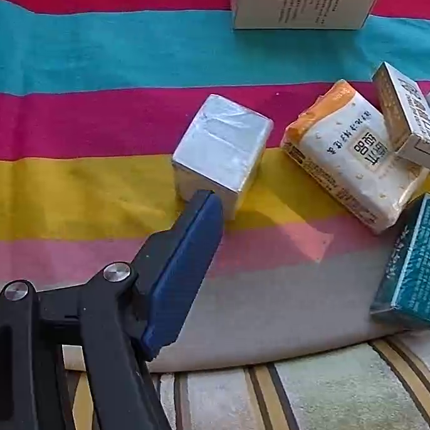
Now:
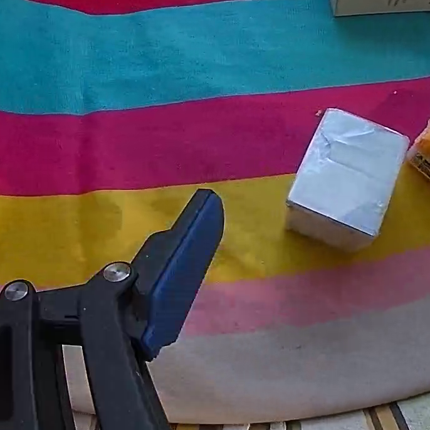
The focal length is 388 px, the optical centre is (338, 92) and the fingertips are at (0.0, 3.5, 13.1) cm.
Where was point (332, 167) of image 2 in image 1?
[206, 137]
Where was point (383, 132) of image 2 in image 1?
[252, 115]
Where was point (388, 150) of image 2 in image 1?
[255, 128]
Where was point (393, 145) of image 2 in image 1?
[260, 125]
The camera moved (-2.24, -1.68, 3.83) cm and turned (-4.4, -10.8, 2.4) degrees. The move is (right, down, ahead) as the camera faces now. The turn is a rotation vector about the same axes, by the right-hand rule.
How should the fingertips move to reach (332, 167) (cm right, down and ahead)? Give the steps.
Match in image 1: (206, 137)
Lens distortion: small
With the camera's turn undone = (206, 137) rotated by (4.4, 10.8, -2.4) degrees = (285, 109)
Shift in y = 109 - 167 = -58 px
Pixels from centre = 109 - 92 = 17 px
Depth = (focal length * move down - pixels from centre * move ahead) / shift = (388 * (-1.68) - 17 * 3.83) / (-58) = (-651.84 - 65.11) / (-58) = -716.95 / (-58) = 12.4 cm
Right of the camera = (x - centre x) * depth / focal length = (332 - 338) * 12.4 / 388 = -0.2 cm
Down from the camera = (y - centre y) * depth / focal length = (167 - 92) * 12.4 / 388 = 2.4 cm
From the fingertips = (right, down, depth) - fingertips = (-0.2, 2.4, 12.4) - (0.0, 3.5, 13.1) = (-0.2, -1.1, -0.7) cm
Between the fingers? maybe
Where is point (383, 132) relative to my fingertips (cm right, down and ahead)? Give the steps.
Match in image 1: (252, 115)
Lens distortion: small
With the camera's turn undone = (252, 115) rotated by (4.4, 10.8, -2.4) degrees = (327, 87)
Shift in x = 327 - 383 = -56 px
Pixels from centre = 327 - 338 = -11 px
Depth = (focal length * move right - pixels from centre * move ahead) / shift = (388 * (-2.24) - (-11) * 3.83) / (-56) = (-869.12 - (-42.13)) / (-56) = -826.99 / (-56) = 14.8 cm
Right of the camera = (x - centre x) * depth / focal length = (383 - 338) * 14.8 / 388 = 1.7 cm
Down from the camera = (y - centre y) * depth / focal length = (132 - 92) * 14.8 / 388 = 1.5 cm
From the fingertips = (right, down, depth) - fingertips = (1.7, 1.5, 14.8) - (0.0, 3.5, 13.1) = (1.7, -2.0, 1.7) cm
Between the fingers? no
